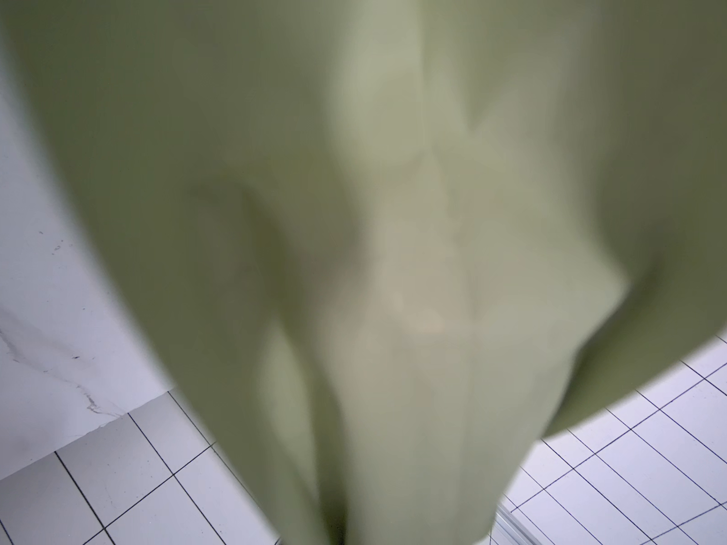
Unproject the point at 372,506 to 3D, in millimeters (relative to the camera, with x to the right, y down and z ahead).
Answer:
(2, 46, 64)

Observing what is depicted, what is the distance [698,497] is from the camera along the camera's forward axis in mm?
492

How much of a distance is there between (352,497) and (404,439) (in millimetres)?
17

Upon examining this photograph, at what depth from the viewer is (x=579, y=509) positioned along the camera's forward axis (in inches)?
22.72

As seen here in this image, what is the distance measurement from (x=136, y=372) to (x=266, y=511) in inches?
15.85

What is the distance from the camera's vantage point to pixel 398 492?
0.232ft

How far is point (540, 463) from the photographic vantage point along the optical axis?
23.81 inches

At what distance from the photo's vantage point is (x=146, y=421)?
47.3cm

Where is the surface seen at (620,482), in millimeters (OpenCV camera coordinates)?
(474, 361, 542)

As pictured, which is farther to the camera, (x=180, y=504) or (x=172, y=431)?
(x=172, y=431)

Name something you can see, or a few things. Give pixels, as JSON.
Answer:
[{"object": "blurred bag", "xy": [375, 236]}]

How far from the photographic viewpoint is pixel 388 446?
0.067 metres

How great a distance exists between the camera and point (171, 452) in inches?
19.92

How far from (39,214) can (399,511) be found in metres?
0.272

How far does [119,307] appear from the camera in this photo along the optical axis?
302 millimetres

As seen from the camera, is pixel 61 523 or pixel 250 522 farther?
pixel 250 522

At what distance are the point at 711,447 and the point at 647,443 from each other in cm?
8.1

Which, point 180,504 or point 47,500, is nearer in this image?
point 47,500
